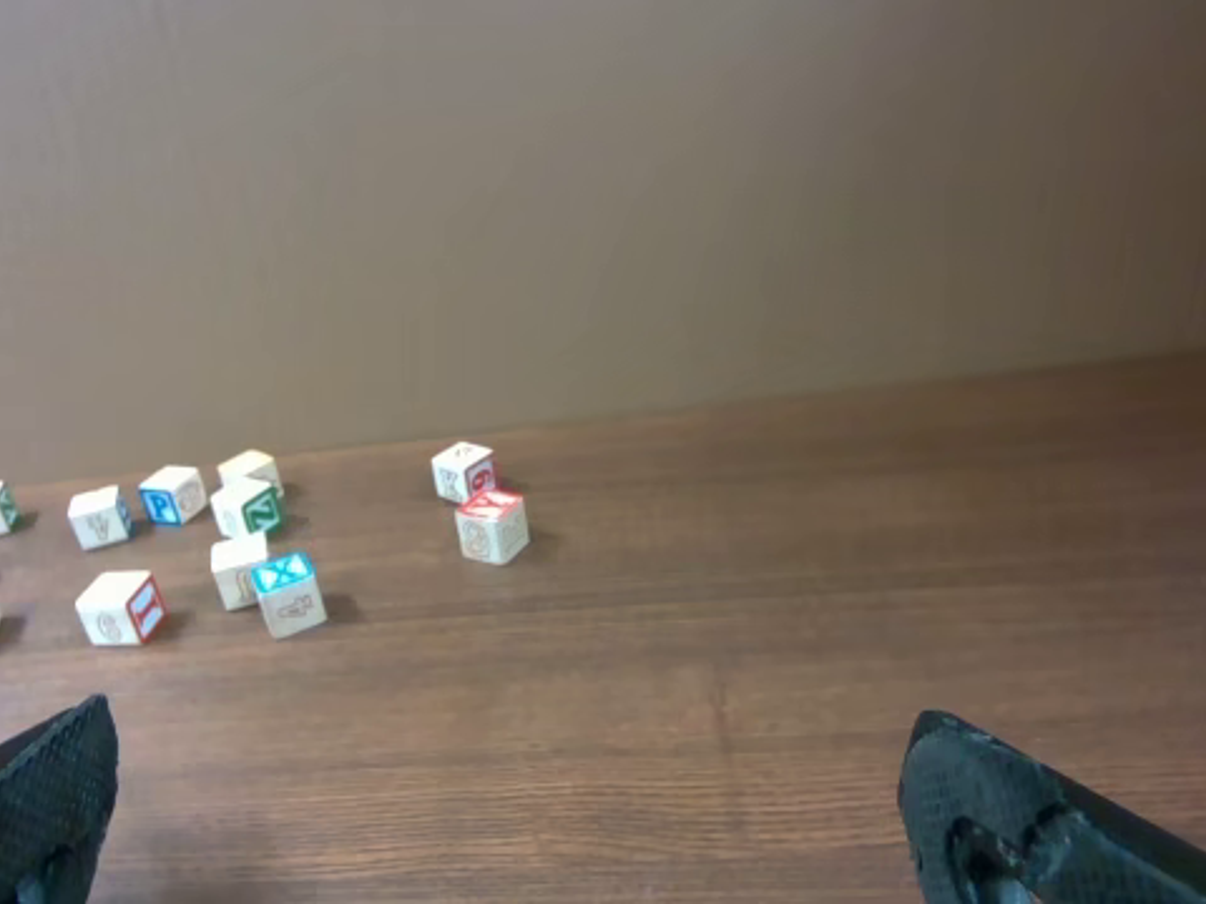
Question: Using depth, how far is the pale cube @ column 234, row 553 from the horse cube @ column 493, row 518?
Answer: 0.148 m.

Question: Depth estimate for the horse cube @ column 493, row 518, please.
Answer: 0.458 m.

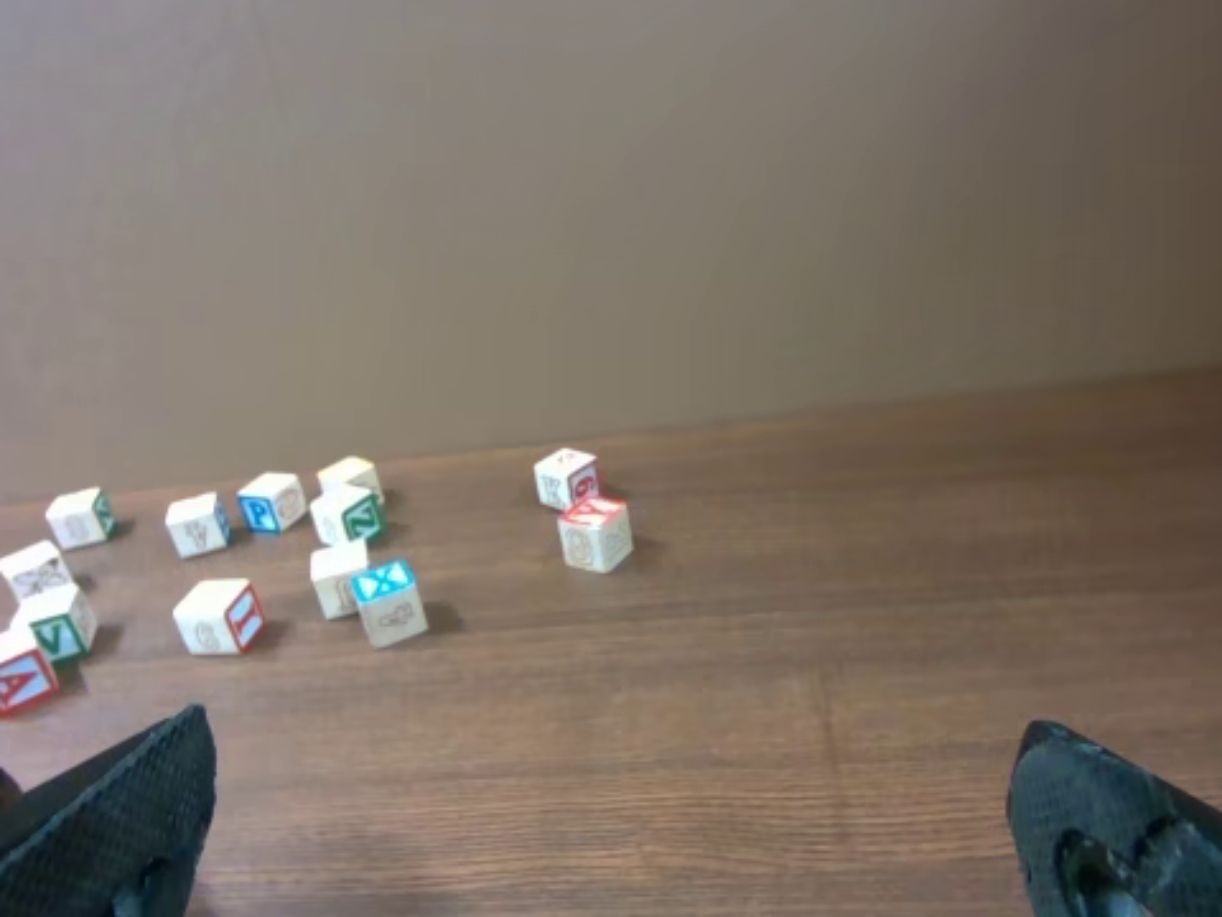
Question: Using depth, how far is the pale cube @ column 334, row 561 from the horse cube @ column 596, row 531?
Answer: 0.147 m.

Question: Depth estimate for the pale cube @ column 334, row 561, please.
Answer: 0.460 m.

